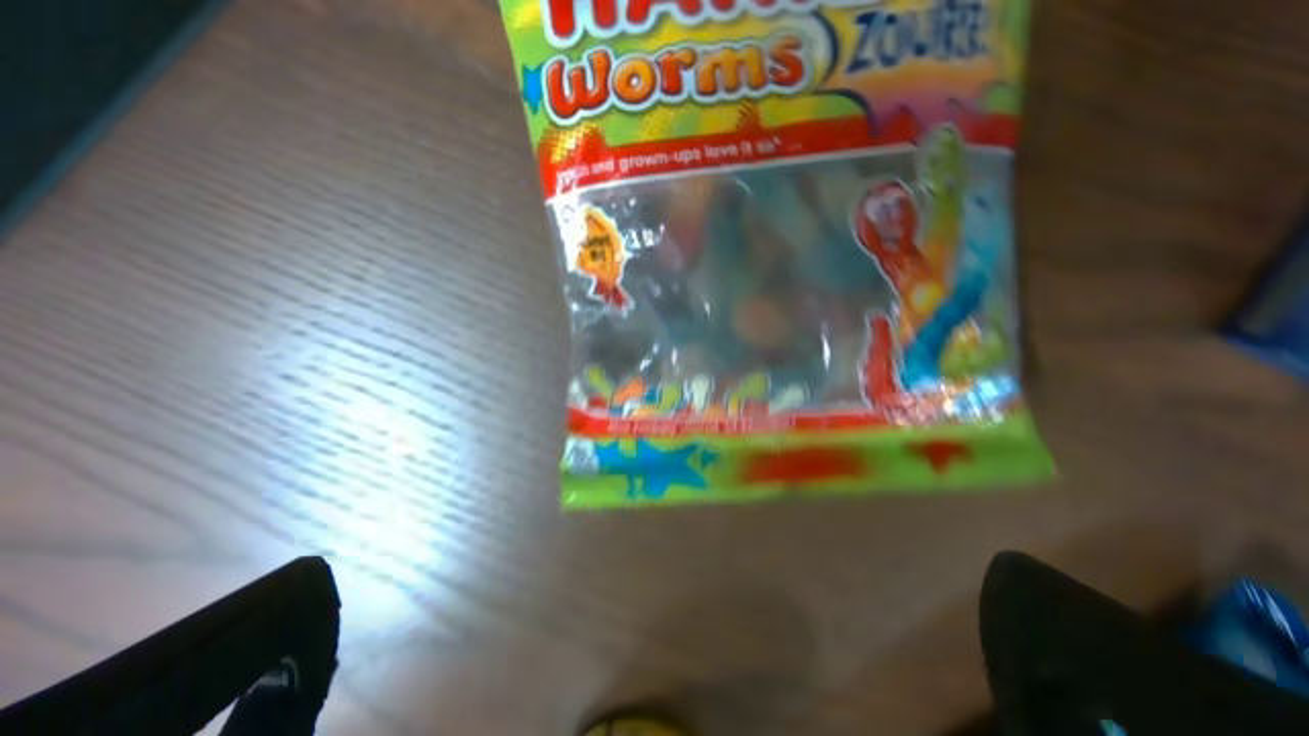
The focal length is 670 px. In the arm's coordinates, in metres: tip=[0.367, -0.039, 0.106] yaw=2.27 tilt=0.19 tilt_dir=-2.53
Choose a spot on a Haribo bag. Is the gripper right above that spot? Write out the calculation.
Haribo bag: at (774, 135)
Where the gripper would land: (644, 402)
Gap right in the picture ≈ 0.032 m
Gap up in the picture ≈ 0.072 m
Picture right, in the arm's axes = (cos(yaw), sin(yaw)) = (cos(2.27), sin(2.27)) = (-0.644, 0.765)
Picture up, in the arm's axes = (-sin(yaw), cos(yaw)) = (-0.765, -0.644)
Move = gap right · picture right + gap up · picture up = 0.032 · (-0.644, 0.765) + 0.072 · (-0.765, -0.644) = (-0.076, -0.022) m
New position = tip + move = (0.367, -0.039) + (-0.076, -0.022) = (0.291, -0.061) m
Distance to move = √((-0.076)² + (-0.022)²) = 0.079 m
Lined up (within 0.02 m)? 0.079 ≥ 0.02, so no
